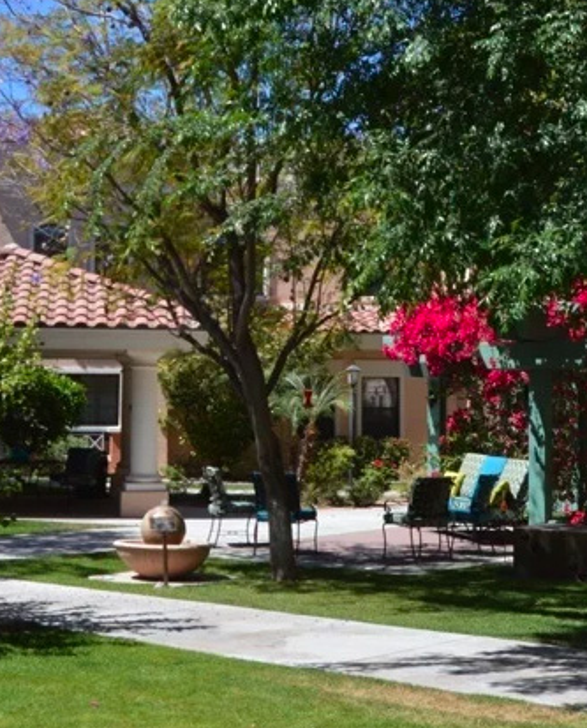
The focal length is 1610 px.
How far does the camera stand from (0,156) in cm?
1799

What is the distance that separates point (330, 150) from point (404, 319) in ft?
26.3

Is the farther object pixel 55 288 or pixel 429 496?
pixel 55 288

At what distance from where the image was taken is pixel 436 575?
1737 cm

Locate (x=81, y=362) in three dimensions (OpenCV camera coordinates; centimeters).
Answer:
(-438, -4, 3325)

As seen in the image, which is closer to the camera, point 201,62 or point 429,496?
point 201,62

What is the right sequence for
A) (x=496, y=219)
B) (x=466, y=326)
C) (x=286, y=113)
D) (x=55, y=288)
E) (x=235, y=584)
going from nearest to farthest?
(x=496, y=219) < (x=286, y=113) < (x=235, y=584) < (x=466, y=326) < (x=55, y=288)

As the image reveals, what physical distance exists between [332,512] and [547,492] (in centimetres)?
890

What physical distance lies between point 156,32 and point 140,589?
210 inches

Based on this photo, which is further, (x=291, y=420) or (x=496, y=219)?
(x=291, y=420)

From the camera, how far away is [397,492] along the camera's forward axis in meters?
30.9

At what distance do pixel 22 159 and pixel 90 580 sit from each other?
4.61 m

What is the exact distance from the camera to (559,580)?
54.5ft

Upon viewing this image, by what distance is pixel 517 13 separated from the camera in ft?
32.2

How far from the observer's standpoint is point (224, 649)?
1173cm

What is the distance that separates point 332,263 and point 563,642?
16.1 ft

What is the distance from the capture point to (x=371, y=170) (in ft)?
34.0

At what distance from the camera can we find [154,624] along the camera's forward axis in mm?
12995

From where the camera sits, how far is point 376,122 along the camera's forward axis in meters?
10.9

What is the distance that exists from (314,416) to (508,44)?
60.2ft

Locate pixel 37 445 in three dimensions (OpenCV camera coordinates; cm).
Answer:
(-462, 147, 2911)

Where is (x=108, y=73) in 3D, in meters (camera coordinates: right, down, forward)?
(-1.83, -2.87, 15.76)

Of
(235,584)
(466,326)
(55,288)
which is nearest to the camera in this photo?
(235,584)
